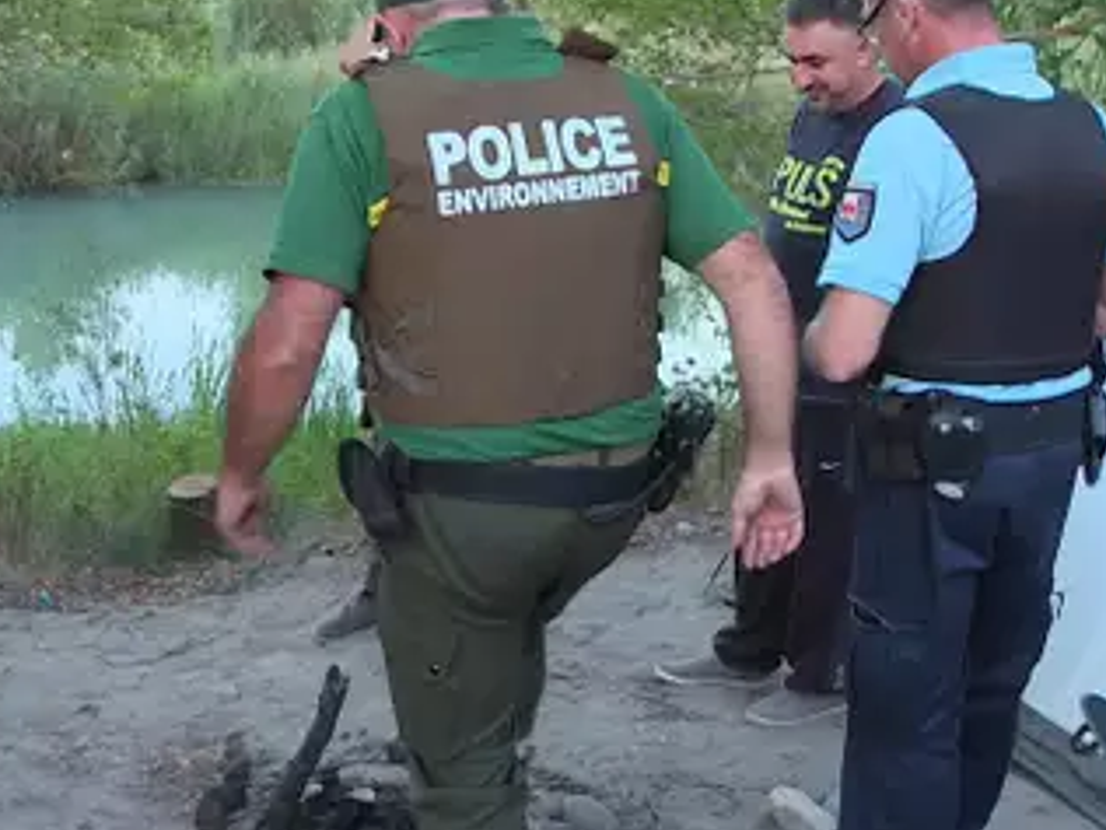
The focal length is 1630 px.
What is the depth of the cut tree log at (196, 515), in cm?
640.6
